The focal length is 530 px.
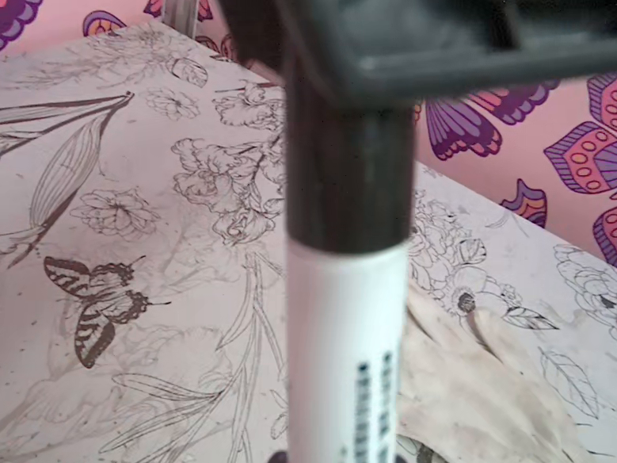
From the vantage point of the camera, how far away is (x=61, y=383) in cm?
31.9

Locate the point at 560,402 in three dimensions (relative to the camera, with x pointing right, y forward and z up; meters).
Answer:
(0.181, 0.385, -0.113)

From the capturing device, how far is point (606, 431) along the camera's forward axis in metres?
0.385

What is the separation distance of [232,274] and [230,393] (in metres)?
0.095

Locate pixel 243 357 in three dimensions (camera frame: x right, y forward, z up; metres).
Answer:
(-0.042, 0.359, -0.074)

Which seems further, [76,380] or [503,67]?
[76,380]

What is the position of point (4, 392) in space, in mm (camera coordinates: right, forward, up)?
(-165, 309, -80)

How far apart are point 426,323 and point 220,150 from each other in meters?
0.251

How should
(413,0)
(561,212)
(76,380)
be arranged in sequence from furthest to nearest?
(561,212), (76,380), (413,0)

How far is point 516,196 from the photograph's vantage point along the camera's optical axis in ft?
2.014

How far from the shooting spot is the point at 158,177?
1.547 feet

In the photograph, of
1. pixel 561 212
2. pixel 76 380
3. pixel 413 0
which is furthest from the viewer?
pixel 561 212

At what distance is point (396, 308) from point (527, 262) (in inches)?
19.60

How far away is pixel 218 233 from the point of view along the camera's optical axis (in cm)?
43.8

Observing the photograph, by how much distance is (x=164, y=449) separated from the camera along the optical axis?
30.6 centimetres

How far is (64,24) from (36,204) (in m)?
0.288

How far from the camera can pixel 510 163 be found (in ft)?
1.969

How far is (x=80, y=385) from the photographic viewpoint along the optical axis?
32.0cm

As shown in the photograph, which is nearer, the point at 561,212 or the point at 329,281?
the point at 329,281

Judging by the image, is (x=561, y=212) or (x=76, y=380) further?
(x=561, y=212)

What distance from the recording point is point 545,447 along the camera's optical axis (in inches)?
13.92

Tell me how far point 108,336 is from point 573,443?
31.1cm

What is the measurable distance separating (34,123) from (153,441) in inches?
12.19
